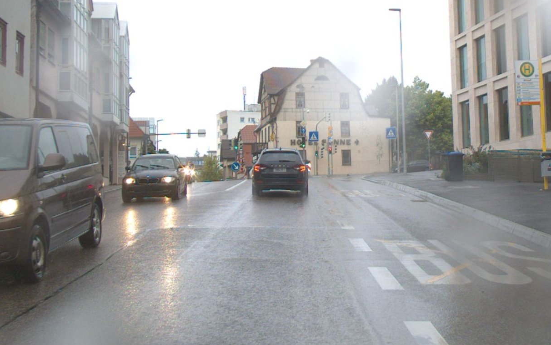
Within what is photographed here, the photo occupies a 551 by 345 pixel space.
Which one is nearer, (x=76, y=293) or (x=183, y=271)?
(x=76, y=293)

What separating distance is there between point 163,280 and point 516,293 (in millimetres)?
3851

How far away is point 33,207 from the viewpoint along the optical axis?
885 cm

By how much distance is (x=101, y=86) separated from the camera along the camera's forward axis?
40.7 meters

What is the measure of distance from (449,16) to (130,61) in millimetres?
23002

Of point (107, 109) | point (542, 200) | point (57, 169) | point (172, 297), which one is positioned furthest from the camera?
point (107, 109)

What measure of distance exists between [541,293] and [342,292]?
6.86ft

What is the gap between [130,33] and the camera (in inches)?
1854

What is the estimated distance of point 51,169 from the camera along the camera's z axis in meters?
9.36

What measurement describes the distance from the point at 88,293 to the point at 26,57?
20409 mm

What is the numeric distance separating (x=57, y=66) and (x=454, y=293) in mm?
25895

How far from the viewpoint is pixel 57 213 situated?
9.47m

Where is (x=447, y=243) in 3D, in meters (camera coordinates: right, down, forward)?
(2.73, 1.08, 11.55)

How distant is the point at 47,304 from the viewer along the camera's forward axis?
7.32 m

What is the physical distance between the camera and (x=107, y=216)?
41.1 ft

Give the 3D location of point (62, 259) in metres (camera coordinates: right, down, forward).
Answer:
(-2.88, 1.12, 10.23)

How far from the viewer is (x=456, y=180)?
26.9 metres

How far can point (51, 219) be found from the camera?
9.41 m

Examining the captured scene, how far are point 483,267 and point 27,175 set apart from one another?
226 inches

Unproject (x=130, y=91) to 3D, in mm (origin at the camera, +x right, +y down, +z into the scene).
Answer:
(-9192, -4943, 47217)

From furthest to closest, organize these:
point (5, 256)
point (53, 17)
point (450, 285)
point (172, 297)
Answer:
point (53, 17)
point (5, 256)
point (450, 285)
point (172, 297)

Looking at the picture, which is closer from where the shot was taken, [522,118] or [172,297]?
[172,297]

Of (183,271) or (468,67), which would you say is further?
(468,67)
